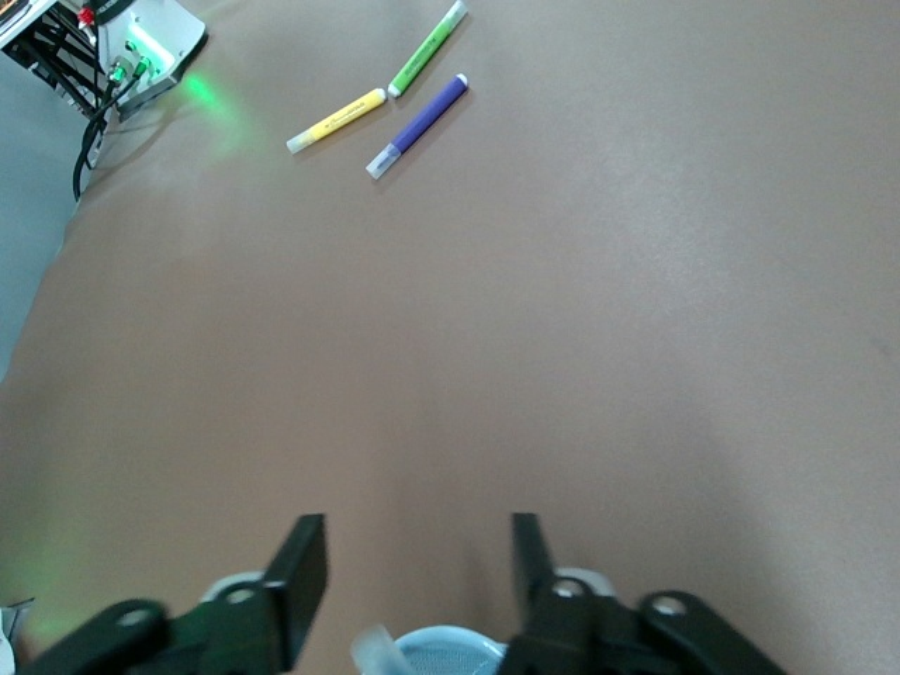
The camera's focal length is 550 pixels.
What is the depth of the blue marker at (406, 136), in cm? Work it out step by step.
Real size ≈ 13.1 cm
Edge pixels: (370, 173), (466, 77)
Size in the image = sqrt((466 - 370)^2 + (173 - 77)^2) = 136 px
Depth = focal length * real size / size in the image = 550 * 13.1 / 136 = 53.0 cm
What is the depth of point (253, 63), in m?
0.836
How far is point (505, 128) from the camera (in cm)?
47.8
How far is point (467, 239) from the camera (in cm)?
43.6
